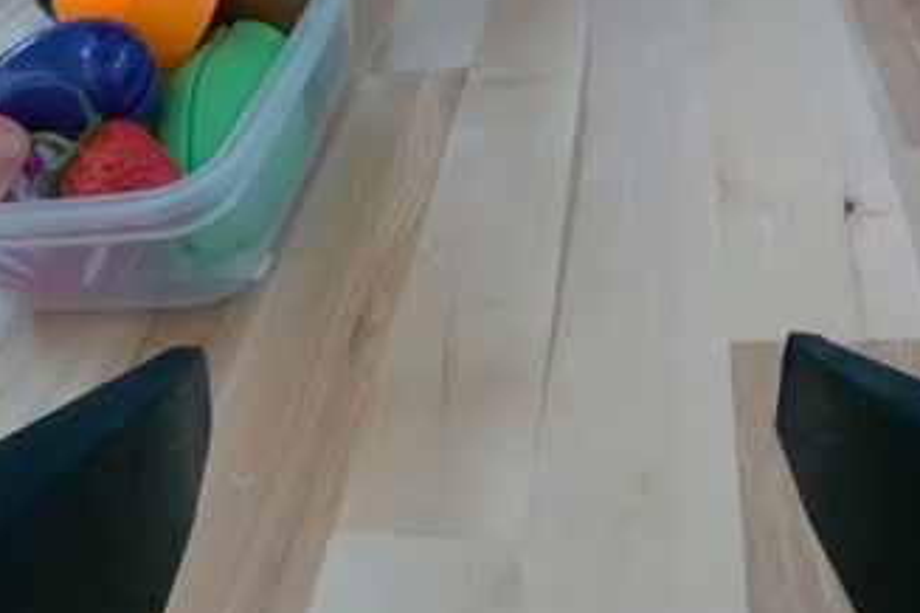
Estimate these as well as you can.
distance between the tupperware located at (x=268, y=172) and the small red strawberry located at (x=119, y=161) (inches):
1.8
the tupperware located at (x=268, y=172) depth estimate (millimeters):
273
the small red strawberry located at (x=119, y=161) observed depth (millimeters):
244
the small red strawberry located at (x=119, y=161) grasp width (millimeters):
25
